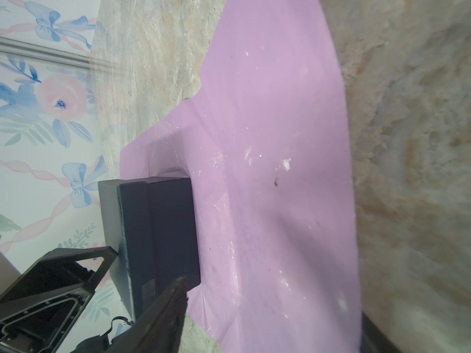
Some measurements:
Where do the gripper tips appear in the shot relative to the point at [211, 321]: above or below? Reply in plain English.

In the shot, the gripper tips are above the point at [211, 321].

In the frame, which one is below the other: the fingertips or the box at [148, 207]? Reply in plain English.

In the frame, the fingertips are below the box at [148, 207].

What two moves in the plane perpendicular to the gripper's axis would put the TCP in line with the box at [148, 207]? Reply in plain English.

Shift 10 cm left and 3 cm down.

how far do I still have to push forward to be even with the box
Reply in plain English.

10 cm ahead.

